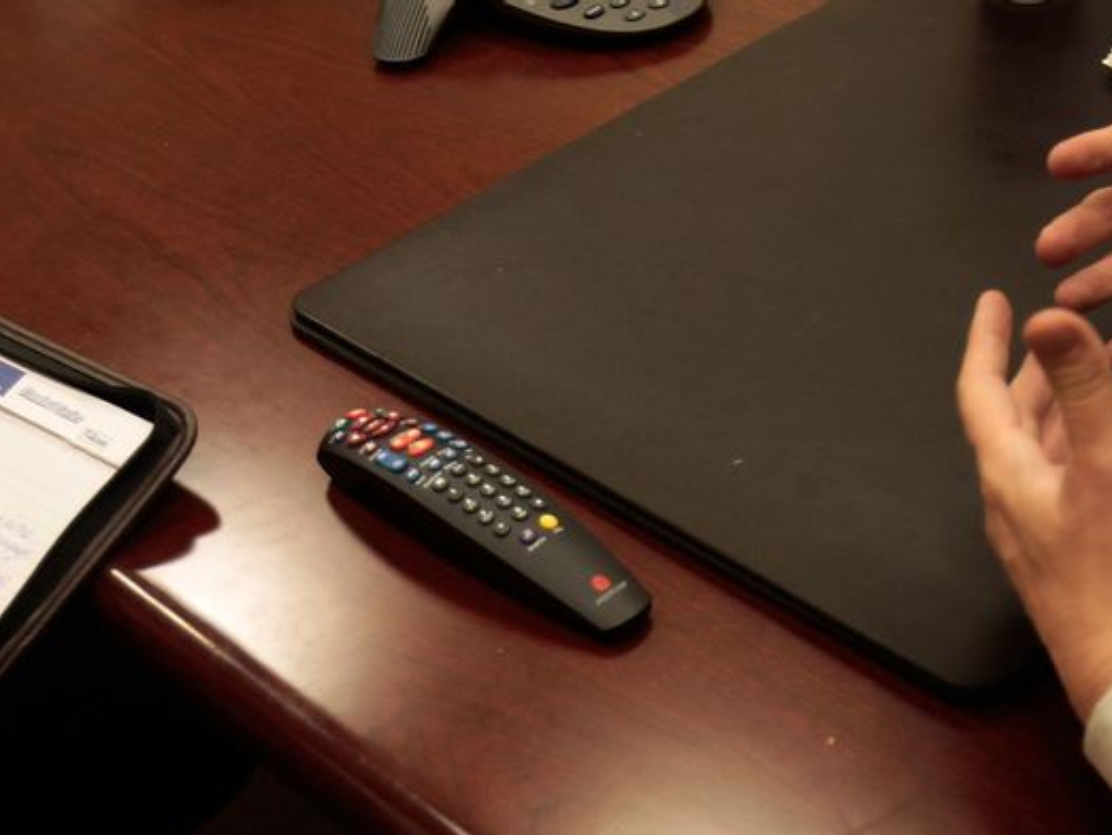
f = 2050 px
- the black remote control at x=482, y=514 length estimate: 17 cm
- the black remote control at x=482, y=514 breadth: 5 cm
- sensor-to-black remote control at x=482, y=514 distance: 92 cm
